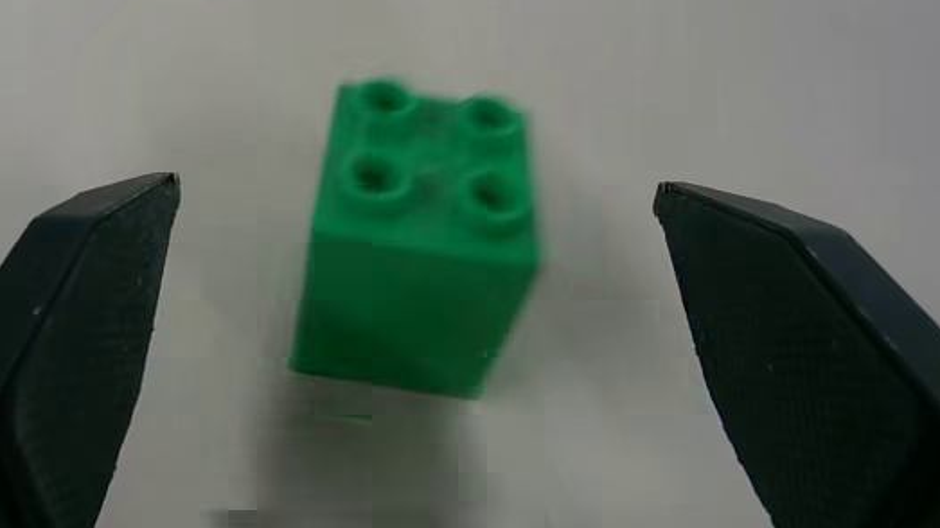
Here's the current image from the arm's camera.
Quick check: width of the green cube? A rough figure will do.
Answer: about 3 cm
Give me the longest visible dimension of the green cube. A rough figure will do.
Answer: about 5 cm
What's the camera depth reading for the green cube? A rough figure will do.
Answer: about 10 cm
